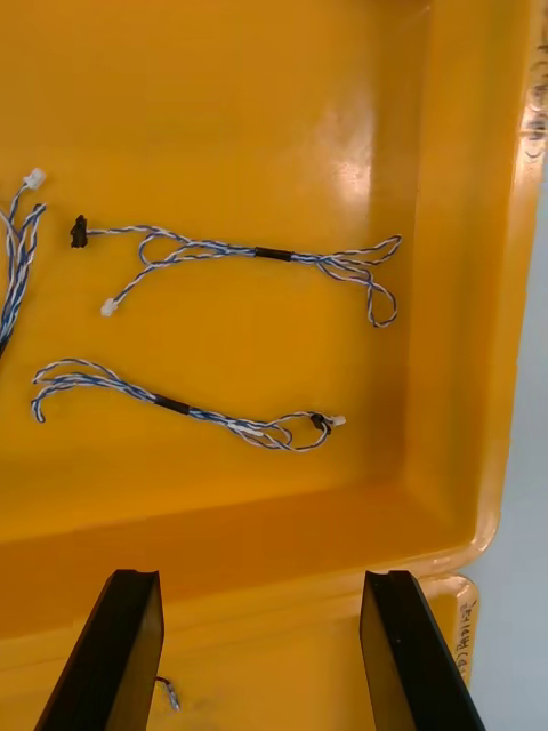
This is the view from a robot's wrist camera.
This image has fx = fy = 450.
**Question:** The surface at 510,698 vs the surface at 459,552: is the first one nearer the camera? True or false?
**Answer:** False

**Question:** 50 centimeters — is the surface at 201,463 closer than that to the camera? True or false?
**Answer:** True

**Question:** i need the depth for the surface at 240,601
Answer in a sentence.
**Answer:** In camera coordinates, the surface at 240,601 has a depth of 21.6 centimeters.

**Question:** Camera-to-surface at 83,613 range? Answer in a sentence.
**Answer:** The range from the camera to the surface at 83,613 is 20.3 centimeters.

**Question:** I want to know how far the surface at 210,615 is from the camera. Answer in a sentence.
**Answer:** In camera coordinates, the surface at 210,615 has a depth of 21.3 centimeters.

